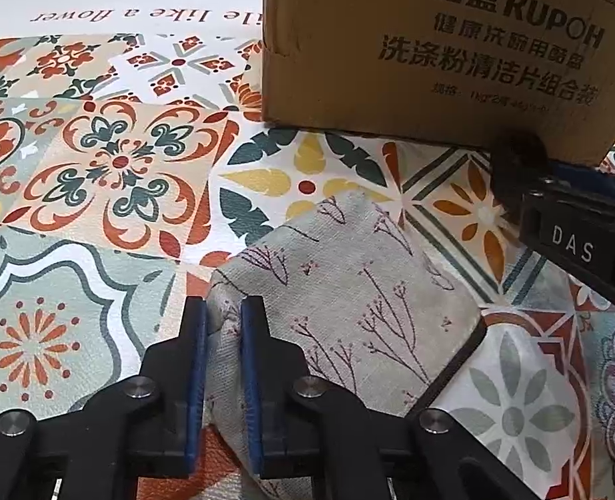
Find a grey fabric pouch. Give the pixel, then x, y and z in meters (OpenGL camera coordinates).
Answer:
[361, 305], at (0.019, -0.019, -0.143)

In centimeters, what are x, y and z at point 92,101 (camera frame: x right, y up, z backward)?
(-12.6, 8.8, -20.8)

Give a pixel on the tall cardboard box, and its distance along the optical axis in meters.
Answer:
(428, 18), 0.152 meters

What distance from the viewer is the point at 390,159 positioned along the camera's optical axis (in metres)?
0.205

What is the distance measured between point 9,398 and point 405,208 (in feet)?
0.600

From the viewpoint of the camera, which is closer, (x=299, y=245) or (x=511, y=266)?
(x=299, y=245)

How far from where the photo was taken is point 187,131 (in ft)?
0.654

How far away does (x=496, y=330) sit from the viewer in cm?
15.7

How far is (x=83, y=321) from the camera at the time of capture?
13.4 centimetres

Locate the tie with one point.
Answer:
(518,155)

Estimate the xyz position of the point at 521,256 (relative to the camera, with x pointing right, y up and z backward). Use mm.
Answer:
(105, -6, -180)

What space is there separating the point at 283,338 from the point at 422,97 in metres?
0.134

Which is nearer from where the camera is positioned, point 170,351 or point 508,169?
point 170,351

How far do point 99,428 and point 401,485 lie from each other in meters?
0.060

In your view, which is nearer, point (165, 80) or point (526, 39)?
point (526, 39)

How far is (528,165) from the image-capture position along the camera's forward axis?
7.55 inches

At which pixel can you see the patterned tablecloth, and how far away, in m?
(28, 178), 0.169 m

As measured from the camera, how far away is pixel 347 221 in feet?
0.498

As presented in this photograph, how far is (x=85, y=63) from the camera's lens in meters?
0.233

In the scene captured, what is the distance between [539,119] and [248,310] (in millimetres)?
190

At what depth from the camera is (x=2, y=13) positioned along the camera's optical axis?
0.949 ft
